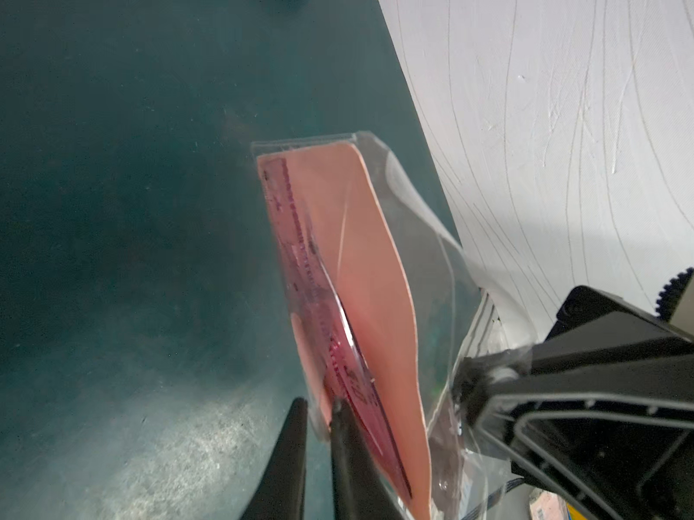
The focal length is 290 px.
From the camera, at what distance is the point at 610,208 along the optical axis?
504mm

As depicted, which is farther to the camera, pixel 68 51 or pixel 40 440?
pixel 68 51

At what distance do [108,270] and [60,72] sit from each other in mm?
110

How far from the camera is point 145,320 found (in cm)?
16.4

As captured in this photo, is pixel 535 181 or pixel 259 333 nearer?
pixel 259 333

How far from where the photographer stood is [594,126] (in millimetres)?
476

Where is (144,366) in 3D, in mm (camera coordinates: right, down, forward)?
(-118, 58, 160)

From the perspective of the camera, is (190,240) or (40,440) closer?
(40,440)

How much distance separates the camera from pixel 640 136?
455 mm

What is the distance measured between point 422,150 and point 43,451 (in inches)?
21.76

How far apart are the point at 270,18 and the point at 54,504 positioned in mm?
380

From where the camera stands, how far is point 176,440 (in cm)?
16.7

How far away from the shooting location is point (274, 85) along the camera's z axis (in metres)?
0.277

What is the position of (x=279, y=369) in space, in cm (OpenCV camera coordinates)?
(-5.5, 8.2, 22.9)

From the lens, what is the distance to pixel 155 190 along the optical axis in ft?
0.589

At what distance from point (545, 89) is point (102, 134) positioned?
593 mm

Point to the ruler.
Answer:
(314, 288)

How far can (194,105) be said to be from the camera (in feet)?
0.688
